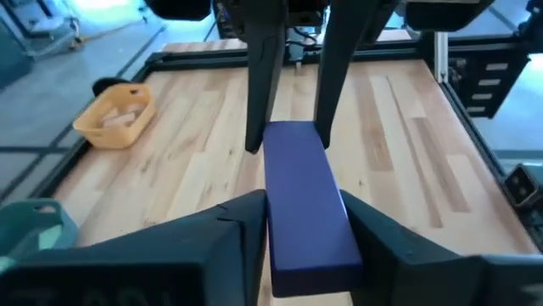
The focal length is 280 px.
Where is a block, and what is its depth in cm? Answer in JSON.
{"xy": [316, 259], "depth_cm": 7.2}
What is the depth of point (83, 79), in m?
2.639
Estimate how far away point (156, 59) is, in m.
0.782
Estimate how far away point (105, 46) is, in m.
3.166
